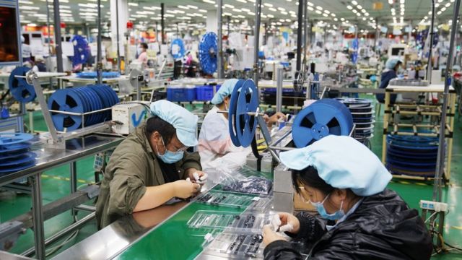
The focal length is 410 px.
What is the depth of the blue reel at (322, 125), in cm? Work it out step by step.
Edges: (291, 130), (351, 114)
Real size ≈ 32.5 cm
Apparent size = √((351 - 291)² + (130 - 114)²) = 62 px
Depth = focal length × real size / apparent size = 410 × 32.5 / 62 = 214.9 cm
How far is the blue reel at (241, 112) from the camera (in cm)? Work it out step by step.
Edges: (246, 79), (239, 146)
Real size ≈ 36.1 cm
Apparent size = √((246 - 239)² + (146 - 79)²) = 67 px
Depth = focal length × real size / apparent size = 410 × 36.1 / 67 = 220.9 cm
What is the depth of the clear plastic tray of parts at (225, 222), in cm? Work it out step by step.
Edges: (189, 219), (269, 223)
Real size ≈ 36.9 cm
Apparent size = √((269 - 189)² + (223 - 219)²) = 80 px
Depth = focal length × real size / apparent size = 410 × 36.9 / 80 = 189.1 cm
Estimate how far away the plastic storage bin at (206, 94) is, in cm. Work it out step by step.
Edges: (196, 88), (219, 87)
Real size ≈ 34.9 cm
Apparent size = √((219 - 196)² + (88 - 87)²) = 23 px
Depth = focal length × real size / apparent size = 410 × 34.9 / 23 = 622.1 cm
